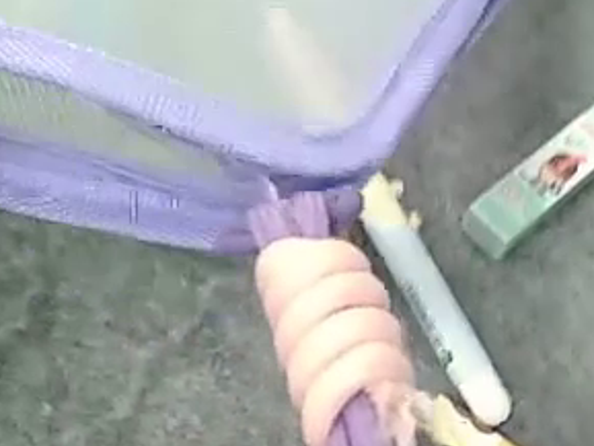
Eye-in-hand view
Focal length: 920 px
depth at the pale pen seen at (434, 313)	11 in.
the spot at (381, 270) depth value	11 in.
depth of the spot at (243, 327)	11 in.
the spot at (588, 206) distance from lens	12 in.
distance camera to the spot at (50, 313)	11 in.
